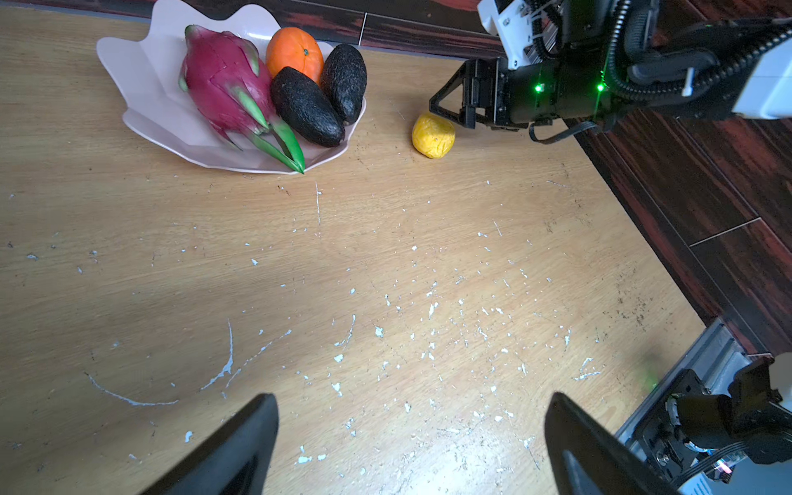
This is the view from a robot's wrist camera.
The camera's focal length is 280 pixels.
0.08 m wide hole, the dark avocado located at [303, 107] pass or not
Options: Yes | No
Yes
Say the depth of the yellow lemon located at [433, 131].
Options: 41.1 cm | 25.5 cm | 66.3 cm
41.1 cm
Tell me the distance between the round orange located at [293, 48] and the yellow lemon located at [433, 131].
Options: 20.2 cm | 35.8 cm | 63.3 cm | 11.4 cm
20.2 cm
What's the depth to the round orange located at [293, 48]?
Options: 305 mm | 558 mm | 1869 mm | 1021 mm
305 mm
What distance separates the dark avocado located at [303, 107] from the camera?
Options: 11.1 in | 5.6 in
11.1 in
